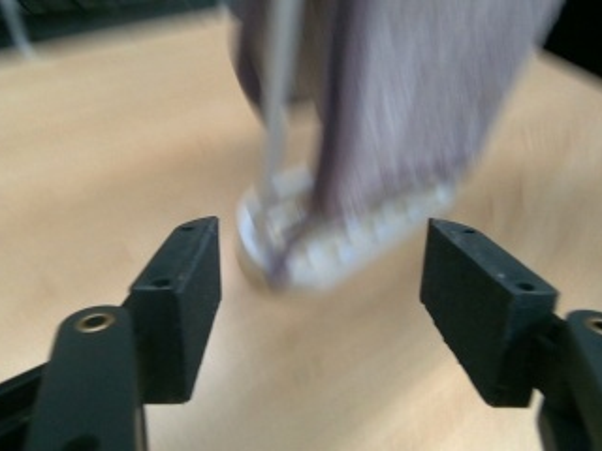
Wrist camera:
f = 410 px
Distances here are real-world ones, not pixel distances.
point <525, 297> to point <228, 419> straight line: 6 inches
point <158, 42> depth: 14 inches
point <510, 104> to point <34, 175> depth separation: 5 inches
